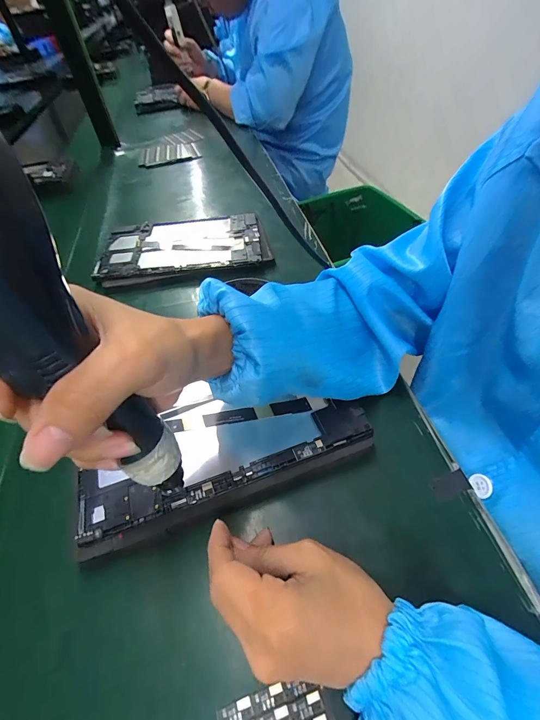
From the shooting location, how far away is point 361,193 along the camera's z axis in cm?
90.6

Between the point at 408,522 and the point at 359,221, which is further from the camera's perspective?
the point at 359,221

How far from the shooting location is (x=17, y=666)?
0.22 m

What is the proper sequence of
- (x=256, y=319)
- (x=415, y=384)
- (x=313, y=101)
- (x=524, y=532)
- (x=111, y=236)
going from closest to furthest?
(x=256, y=319)
(x=524, y=532)
(x=415, y=384)
(x=111, y=236)
(x=313, y=101)

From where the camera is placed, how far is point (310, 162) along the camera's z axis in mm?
1030

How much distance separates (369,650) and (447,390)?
0.24 m

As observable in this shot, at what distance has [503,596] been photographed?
226mm

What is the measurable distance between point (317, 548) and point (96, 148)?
39.21 inches

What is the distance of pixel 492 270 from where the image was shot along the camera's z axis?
0.845ft

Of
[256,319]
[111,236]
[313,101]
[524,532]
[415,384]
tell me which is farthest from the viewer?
[313,101]

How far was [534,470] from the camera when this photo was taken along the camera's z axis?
25.2 cm

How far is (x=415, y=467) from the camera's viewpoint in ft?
0.95

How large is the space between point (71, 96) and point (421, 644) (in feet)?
5.99

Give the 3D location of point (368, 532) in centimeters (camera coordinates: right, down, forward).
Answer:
(7.7, 13.4, 25.8)

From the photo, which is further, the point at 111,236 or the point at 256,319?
the point at 111,236

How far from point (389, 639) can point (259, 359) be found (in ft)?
0.54

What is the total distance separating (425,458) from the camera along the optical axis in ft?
0.96

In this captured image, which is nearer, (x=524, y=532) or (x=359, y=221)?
(x=524, y=532)

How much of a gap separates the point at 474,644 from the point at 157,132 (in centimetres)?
113.7

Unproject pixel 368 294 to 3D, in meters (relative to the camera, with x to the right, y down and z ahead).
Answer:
(0.084, -0.056, 0.283)

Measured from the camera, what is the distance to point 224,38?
43.86 inches

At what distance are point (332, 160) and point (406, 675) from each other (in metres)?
1.24

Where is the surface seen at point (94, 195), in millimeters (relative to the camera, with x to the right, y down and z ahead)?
(-375, -352, 709)
